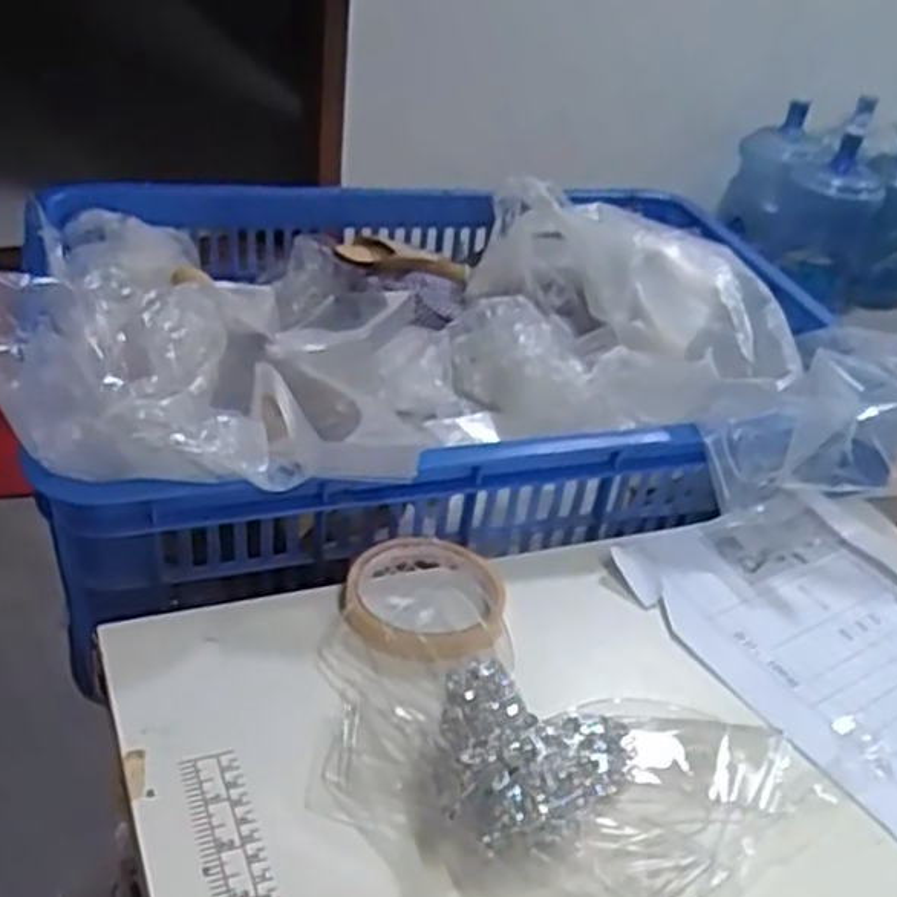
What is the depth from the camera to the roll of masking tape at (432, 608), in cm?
57.8
